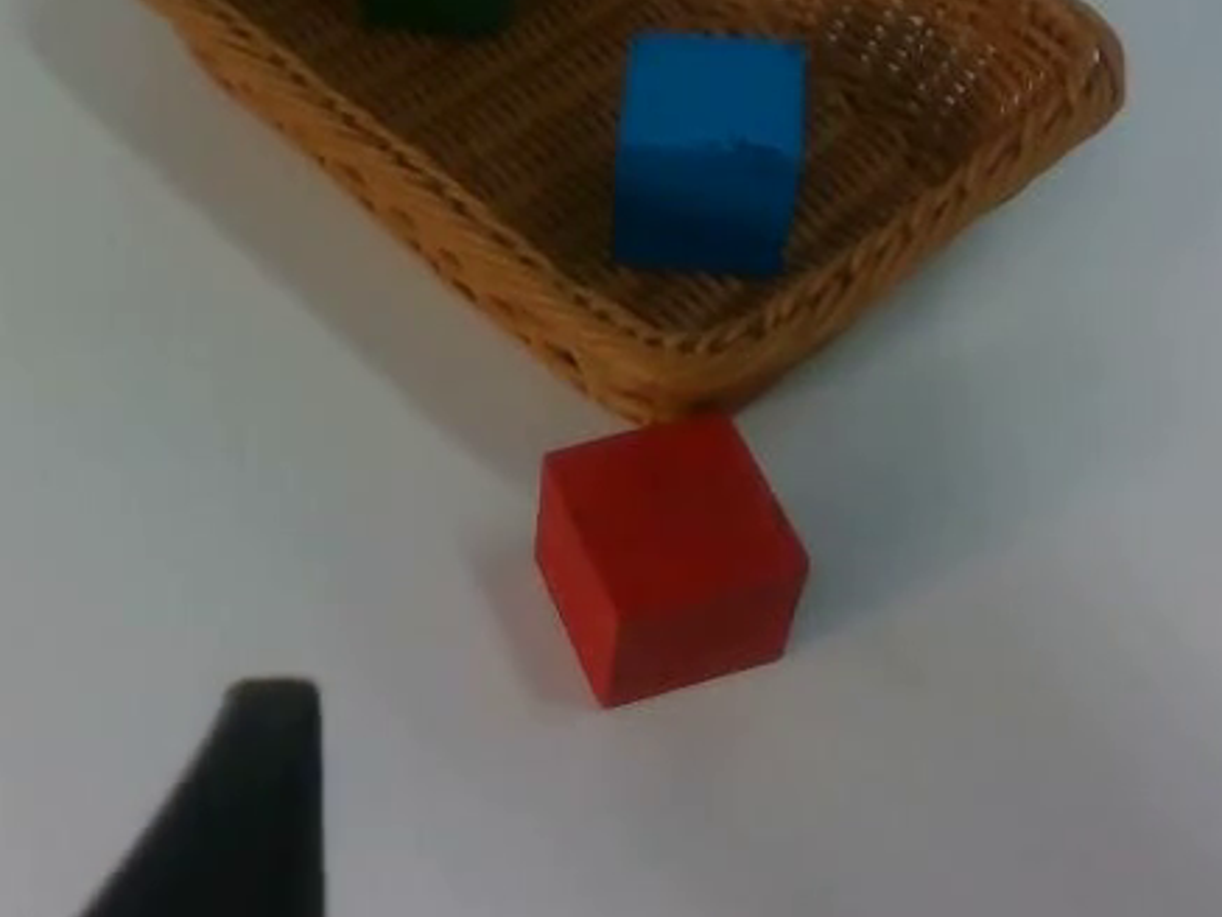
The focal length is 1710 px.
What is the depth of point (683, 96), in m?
0.481
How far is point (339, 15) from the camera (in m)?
0.591
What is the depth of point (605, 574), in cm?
39.8
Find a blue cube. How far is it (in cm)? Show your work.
Position in the image: (717, 107)
Edges: (701, 270), (718, 38)
Size in the image = √((718 - 701)² + (270 - 38)²) = 233 px
True size ≈ 6.7 cm
Depth = focal length · true size / size in the image = 1710 · 6.7 / 233 = 49.2 cm
